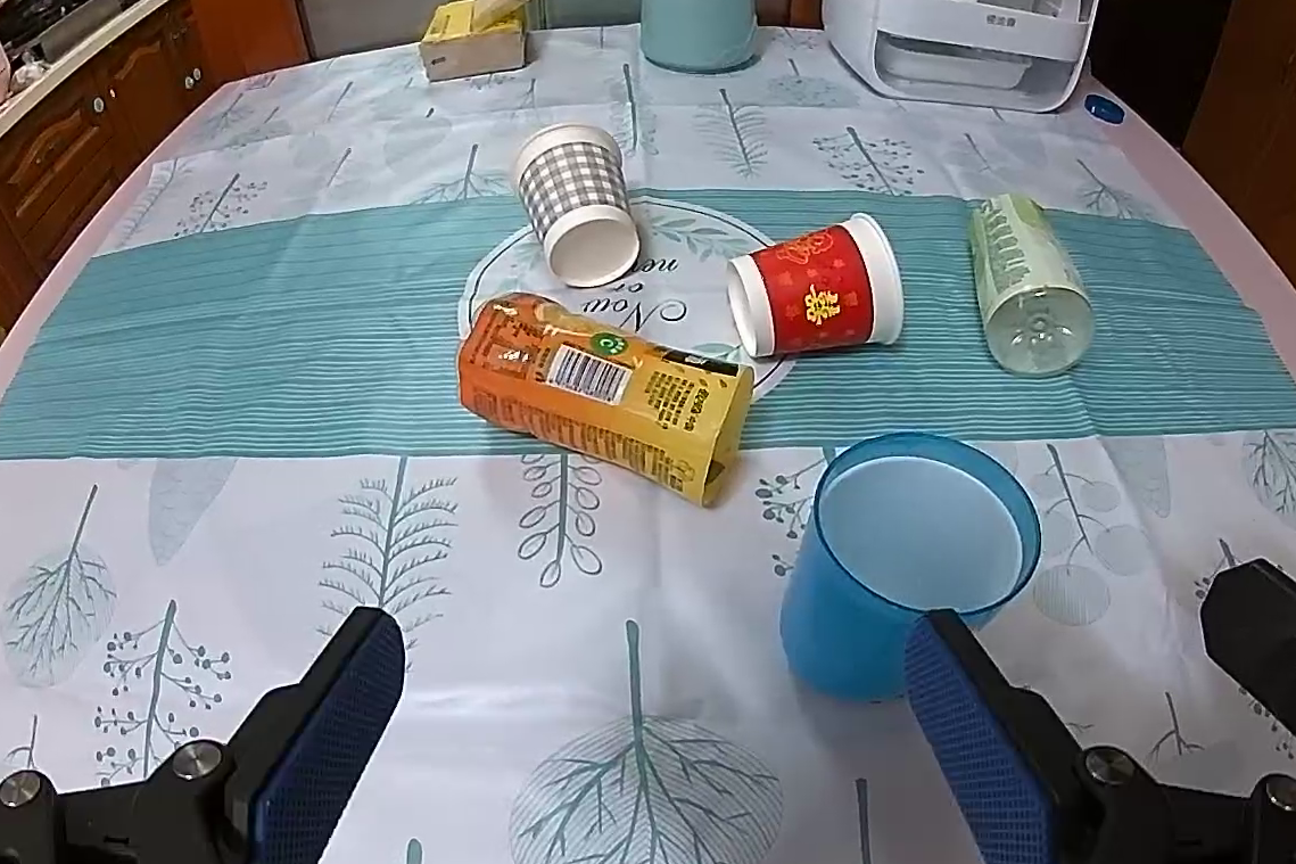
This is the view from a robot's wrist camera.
### width check, the checked cup at 576,205 vs 9 cm: is it wider
Return a boolean.
false

### Please tell me the depth of the red cup at 816,291 as seen from the camera. [centimeters]
The camera is 33.0 cm from the red cup at 816,291.

